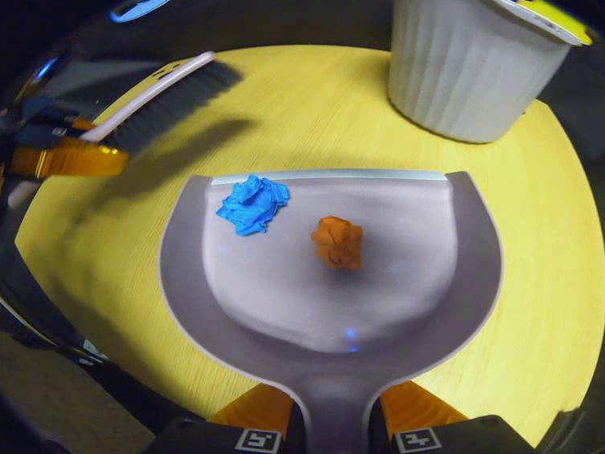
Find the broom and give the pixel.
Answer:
(161, 103)

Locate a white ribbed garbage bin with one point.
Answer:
[466, 61]

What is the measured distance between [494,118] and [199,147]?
0.359 m

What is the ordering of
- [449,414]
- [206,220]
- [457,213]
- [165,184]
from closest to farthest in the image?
[449,414] → [457,213] → [206,220] → [165,184]

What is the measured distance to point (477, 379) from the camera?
5.59 inches

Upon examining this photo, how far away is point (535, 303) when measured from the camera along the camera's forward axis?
0.523 feet

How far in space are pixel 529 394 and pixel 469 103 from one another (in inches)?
13.35

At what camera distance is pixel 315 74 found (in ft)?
1.231

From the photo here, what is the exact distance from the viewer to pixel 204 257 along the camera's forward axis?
7.07 inches

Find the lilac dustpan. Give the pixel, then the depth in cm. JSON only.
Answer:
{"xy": [334, 314], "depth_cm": 15.4}

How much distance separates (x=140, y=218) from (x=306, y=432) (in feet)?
1.010

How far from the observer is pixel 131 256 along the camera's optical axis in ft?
0.827

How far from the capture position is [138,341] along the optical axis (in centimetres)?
20.4

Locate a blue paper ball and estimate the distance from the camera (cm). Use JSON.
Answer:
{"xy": [252, 204], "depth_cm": 18.4}

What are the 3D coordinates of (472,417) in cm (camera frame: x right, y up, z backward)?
(14.2, -18.4, -12.3)

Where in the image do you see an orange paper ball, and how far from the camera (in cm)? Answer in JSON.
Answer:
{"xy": [338, 241], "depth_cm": 17.0}

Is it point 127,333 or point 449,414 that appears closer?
point 449,414

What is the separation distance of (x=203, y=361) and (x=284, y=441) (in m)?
0.161

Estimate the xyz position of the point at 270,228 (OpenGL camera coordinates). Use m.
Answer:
(-0.023, -0.001, -0.185)

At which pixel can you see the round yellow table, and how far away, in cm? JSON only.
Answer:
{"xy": [542, 297], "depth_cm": 16.0}

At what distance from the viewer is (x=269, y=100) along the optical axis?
345 mm

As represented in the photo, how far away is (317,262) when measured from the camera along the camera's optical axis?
0.561ft

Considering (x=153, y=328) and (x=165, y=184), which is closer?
(x=153, y=328)
